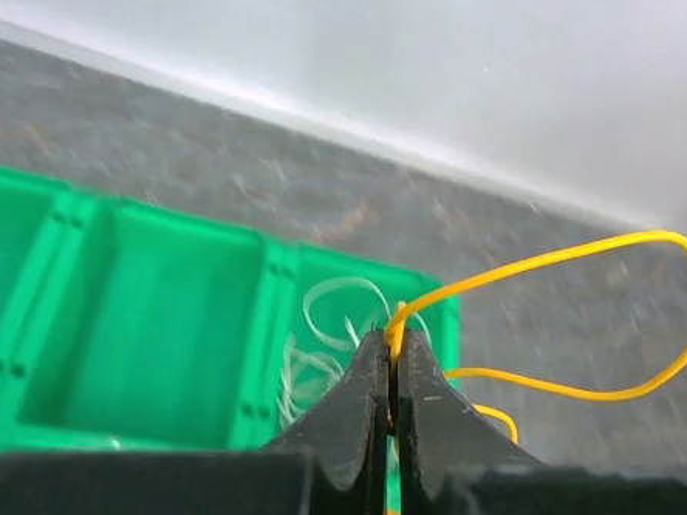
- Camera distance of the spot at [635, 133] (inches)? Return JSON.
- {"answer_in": 21.2}
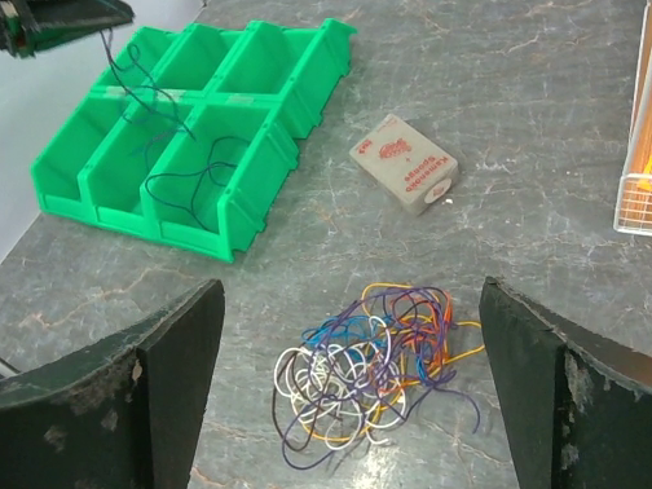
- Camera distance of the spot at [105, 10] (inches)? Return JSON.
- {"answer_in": 16.4}
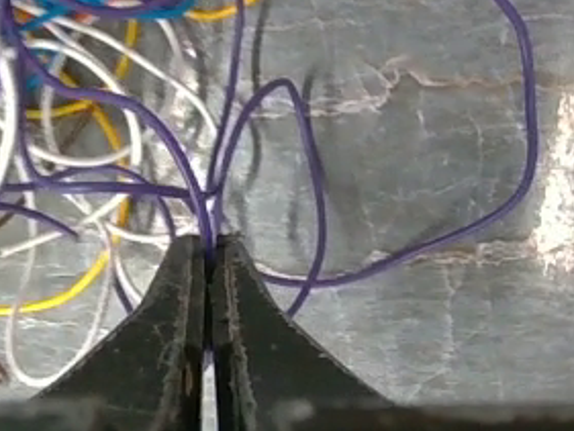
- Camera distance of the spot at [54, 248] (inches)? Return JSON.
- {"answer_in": 8.2}
